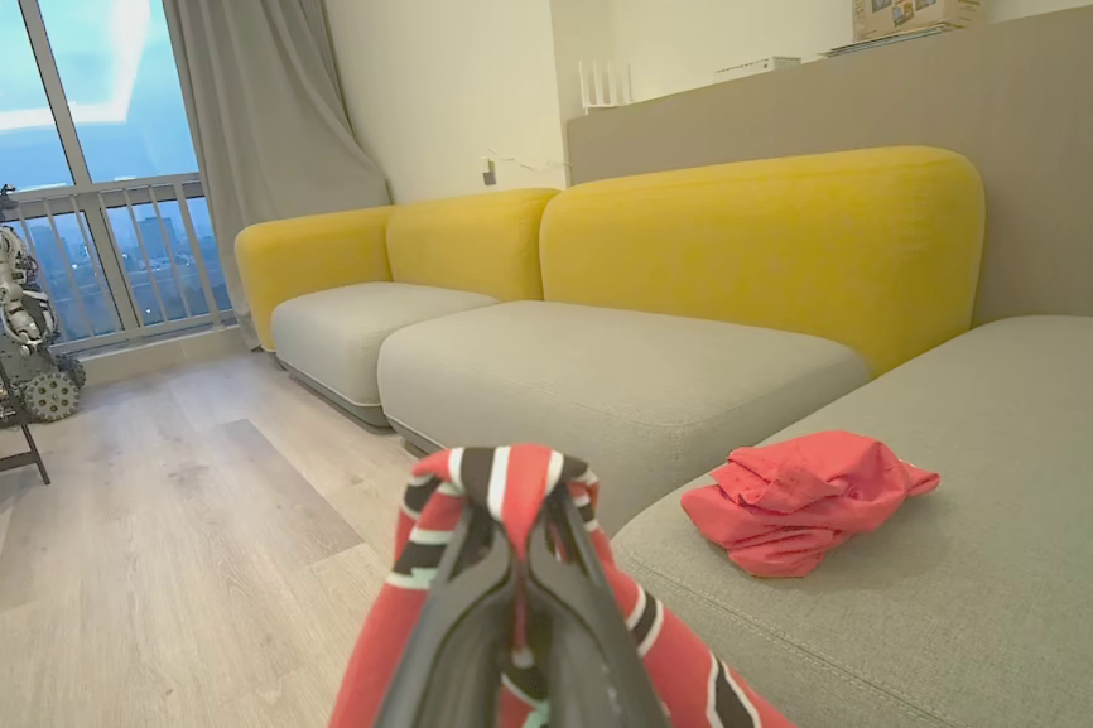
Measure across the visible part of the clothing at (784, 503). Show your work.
Physical size ≈ 15.4 cm
Edge pixels: (720, 545), (879, 442)
Apparent size = √((879 − 720)² + (545 − 442)²) = 189 px
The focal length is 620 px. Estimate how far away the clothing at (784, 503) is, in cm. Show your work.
Depth = focal length × physical size ÷ apparent size = 620 × 15.4 ÷ 189 = 50.5 cm
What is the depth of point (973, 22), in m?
1.304
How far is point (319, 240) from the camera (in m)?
2.756
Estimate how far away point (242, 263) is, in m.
2.786
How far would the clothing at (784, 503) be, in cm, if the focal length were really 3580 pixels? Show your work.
Depth = focal length × physical size ÷ apparent size = 3580 × 15.4 ÷ 189 = 291.7 cm
